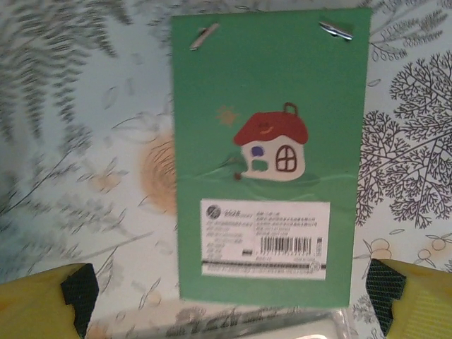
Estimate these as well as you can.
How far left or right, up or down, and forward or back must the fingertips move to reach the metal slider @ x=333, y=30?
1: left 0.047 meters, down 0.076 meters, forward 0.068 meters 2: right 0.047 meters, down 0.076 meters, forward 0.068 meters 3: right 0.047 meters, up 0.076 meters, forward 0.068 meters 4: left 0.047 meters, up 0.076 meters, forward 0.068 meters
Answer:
3
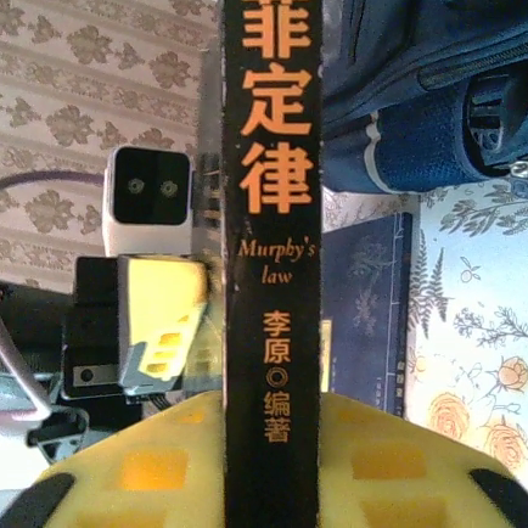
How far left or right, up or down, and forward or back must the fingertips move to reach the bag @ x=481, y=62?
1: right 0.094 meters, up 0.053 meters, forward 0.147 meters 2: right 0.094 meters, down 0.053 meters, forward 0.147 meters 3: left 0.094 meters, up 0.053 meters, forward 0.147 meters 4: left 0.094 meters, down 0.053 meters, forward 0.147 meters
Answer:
1
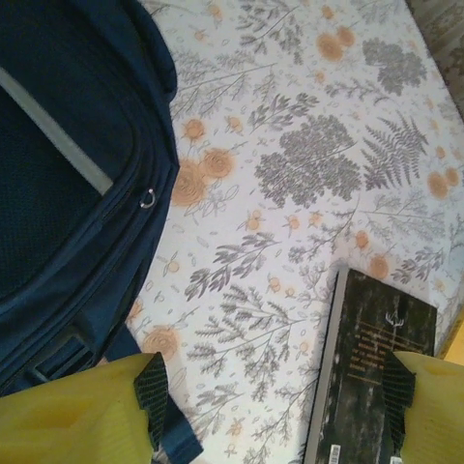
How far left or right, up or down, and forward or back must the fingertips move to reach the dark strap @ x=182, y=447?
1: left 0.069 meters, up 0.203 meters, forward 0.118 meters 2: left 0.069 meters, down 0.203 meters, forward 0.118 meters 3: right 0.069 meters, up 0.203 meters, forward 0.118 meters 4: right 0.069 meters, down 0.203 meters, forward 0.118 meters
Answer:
2
